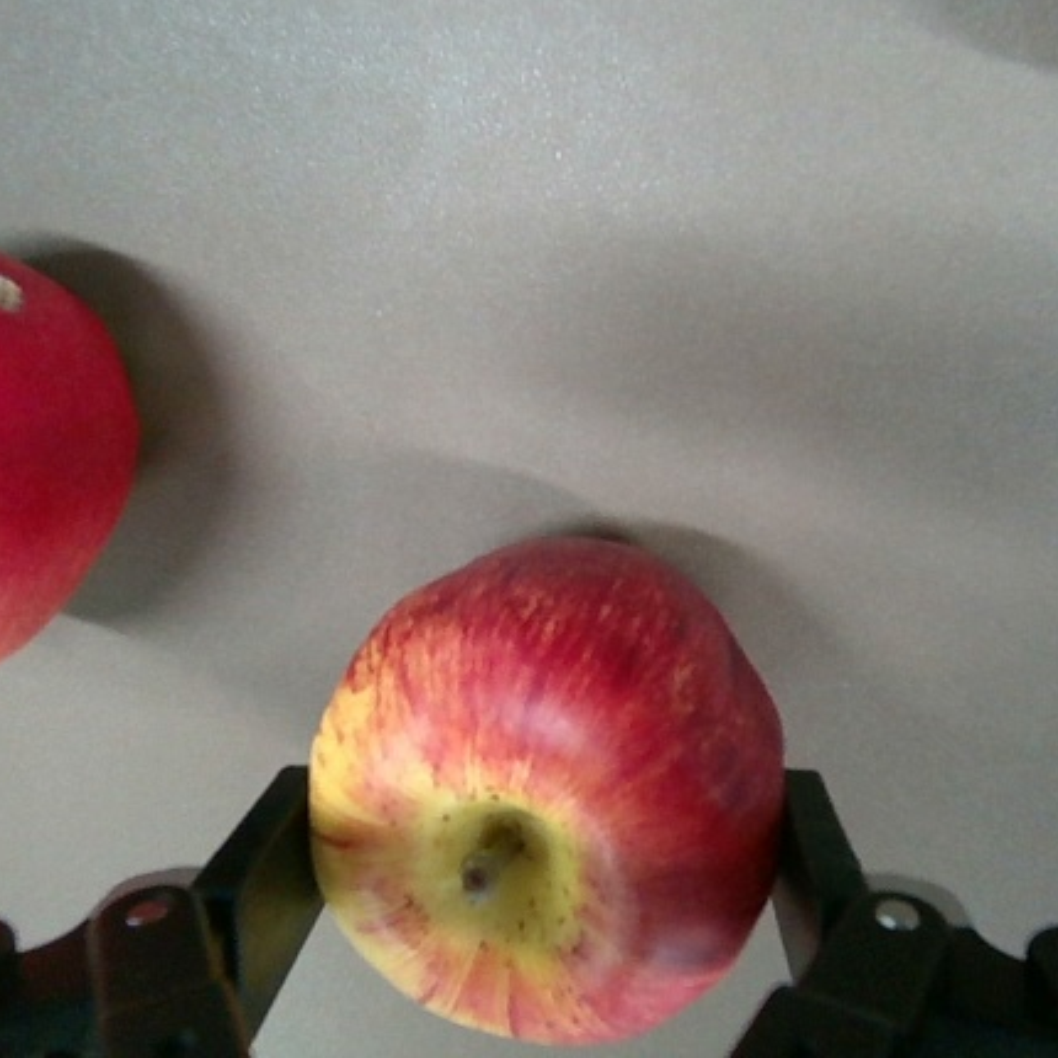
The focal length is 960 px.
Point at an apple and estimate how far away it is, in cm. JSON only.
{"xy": [547, 781], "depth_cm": 12.7}
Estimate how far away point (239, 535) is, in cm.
19.5
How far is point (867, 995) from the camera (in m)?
0.09
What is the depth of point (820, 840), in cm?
13.2
